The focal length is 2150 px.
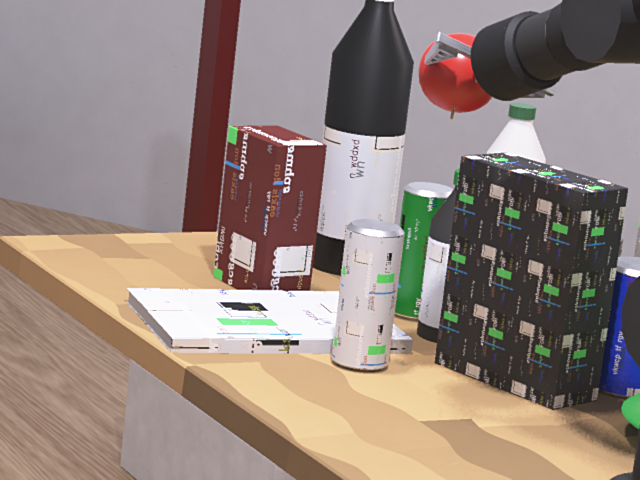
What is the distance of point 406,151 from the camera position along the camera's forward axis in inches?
206.85

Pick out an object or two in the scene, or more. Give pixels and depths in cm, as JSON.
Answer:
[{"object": "can", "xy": [367, 295], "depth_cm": 195.1}, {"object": "box", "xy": [269, 209], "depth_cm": 214.8}]

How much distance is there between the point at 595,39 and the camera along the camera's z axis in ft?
5.434

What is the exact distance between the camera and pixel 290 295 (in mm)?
2151

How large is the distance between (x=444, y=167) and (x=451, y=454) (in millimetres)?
3469

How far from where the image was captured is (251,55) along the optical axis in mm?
5384

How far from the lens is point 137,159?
5.570 metres

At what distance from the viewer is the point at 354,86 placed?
2263 millimetres

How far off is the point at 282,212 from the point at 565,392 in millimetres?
380

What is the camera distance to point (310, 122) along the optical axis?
17.545 ft

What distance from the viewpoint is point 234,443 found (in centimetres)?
346.0

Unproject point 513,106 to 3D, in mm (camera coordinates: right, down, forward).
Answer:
(214, -147, 2372)

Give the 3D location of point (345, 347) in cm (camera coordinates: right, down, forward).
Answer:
(2.3, 9.8, 196.7)

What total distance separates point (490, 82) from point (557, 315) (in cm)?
24.4

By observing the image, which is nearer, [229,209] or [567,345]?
[567,345]

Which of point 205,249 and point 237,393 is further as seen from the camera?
point 205,249

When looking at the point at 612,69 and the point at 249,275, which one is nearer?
the point at 249,275

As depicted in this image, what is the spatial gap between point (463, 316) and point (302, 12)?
3377 millimetres
